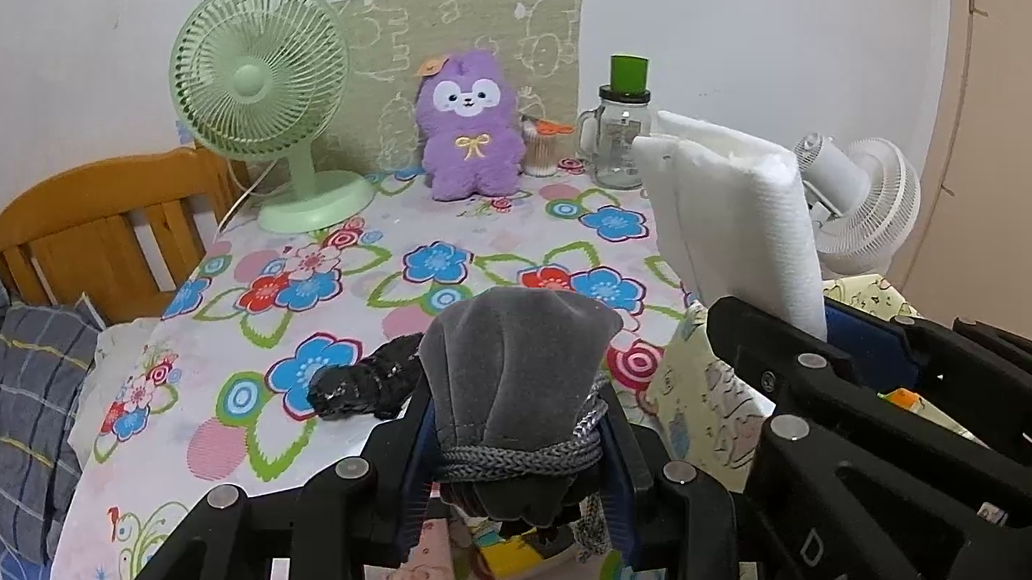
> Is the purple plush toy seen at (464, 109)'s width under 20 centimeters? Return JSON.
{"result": true}
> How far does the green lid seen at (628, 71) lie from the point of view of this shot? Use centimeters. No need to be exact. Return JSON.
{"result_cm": 52}
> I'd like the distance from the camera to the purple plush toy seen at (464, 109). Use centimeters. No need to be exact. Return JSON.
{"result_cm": 55}
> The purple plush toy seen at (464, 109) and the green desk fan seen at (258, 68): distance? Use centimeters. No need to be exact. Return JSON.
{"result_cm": 27}
